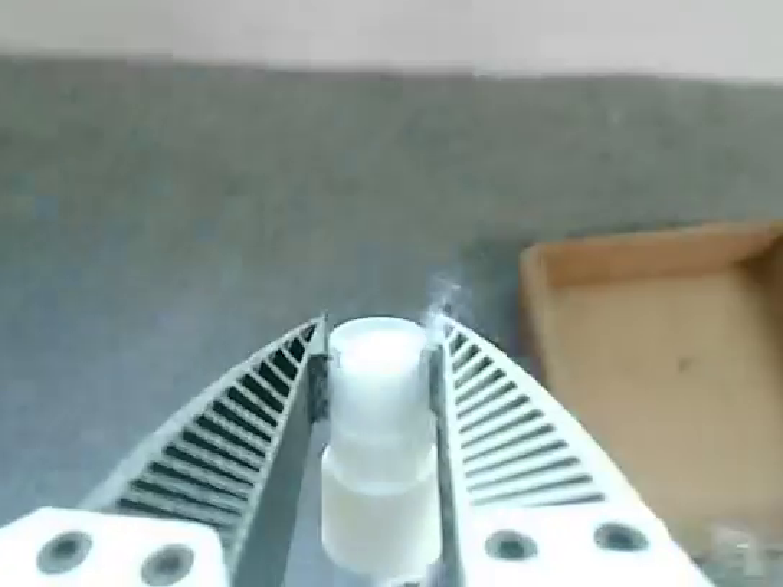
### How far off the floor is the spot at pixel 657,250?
approximately 28mm

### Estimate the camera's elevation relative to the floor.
approximately 346mm

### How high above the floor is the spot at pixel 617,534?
approximately 261mm

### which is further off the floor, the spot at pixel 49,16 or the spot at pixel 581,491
the spot at pixel 581,491

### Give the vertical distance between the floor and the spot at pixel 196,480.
approximately 251mm

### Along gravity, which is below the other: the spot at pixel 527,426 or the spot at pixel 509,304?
the spot at pixel 509,304

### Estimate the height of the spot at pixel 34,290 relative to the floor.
approximately 0mm

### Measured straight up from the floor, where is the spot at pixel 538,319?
approximately 40mm

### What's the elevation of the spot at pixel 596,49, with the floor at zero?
approximately 24mm

